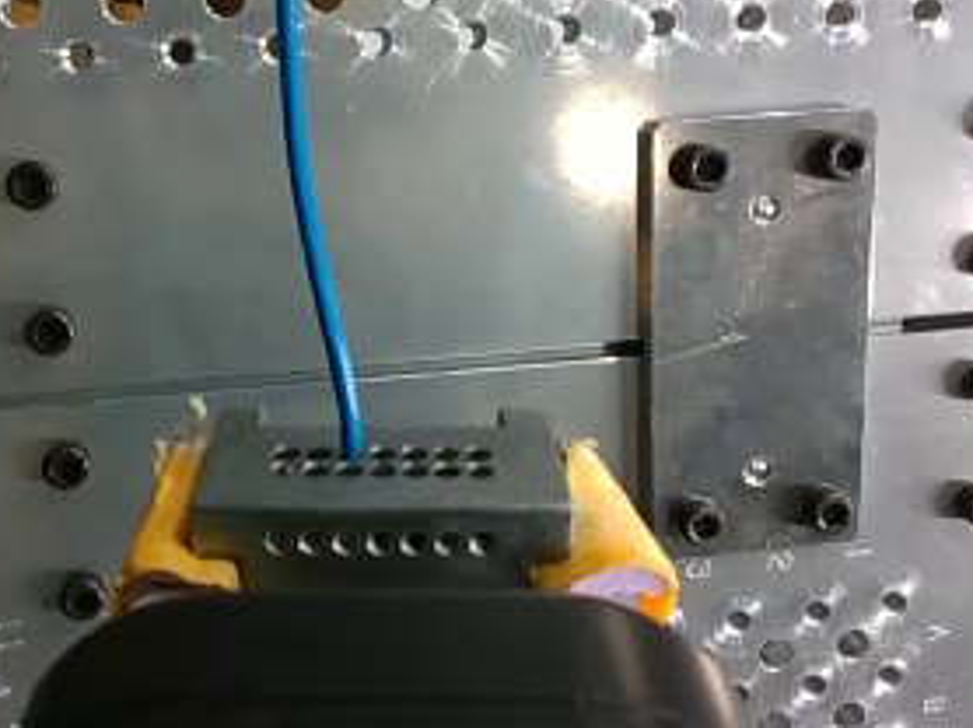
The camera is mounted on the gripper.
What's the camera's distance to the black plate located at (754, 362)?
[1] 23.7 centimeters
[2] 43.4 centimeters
[1]
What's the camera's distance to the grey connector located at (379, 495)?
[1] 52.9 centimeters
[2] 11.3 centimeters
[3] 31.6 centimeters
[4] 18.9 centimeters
[2]
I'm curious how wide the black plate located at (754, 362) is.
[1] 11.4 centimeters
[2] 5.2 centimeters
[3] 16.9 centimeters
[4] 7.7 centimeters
[2]
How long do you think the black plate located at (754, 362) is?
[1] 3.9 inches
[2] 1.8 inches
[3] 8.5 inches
[1]
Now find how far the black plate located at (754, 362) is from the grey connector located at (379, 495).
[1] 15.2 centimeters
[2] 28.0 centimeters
[1]
